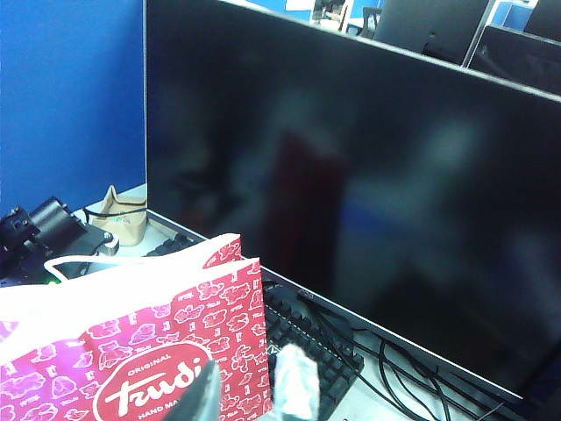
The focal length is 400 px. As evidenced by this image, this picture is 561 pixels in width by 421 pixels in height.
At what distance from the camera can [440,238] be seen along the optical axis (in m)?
0.46

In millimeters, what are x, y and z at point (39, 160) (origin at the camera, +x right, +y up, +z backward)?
(-460, 92, -747)

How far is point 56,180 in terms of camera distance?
797 mm

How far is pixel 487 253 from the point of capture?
17.34 inches

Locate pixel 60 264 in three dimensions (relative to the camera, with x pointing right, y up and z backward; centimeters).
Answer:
(-29.1, -7.1, -51.8)

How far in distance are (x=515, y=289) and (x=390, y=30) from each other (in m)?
0.50

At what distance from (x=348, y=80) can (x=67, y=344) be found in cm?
36.7

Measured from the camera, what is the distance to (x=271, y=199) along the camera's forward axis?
548 millimetres

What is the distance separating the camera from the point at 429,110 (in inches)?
15.92

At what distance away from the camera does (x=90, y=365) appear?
0.35 meters

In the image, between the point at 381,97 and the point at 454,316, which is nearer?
the point at 381,97

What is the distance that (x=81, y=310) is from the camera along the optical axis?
13.57 inches

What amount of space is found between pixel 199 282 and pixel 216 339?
89mm

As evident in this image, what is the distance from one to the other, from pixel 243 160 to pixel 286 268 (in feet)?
0.56

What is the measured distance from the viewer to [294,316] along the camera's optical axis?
67.2 centimetres

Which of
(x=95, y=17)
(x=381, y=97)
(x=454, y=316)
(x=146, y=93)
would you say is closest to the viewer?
(x=381, y=97)

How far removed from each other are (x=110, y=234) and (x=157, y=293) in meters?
0.26

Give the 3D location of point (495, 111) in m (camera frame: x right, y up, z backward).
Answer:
(0.199, 0.092, -0.379)

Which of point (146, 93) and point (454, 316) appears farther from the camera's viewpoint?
point (146, 93)

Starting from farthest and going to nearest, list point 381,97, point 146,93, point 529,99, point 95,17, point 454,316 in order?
point 95,17 > point 146,93 > point 454,316 > point 381,97 > point 529,99

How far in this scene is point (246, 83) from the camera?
0.49 m

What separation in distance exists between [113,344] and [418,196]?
0.34m
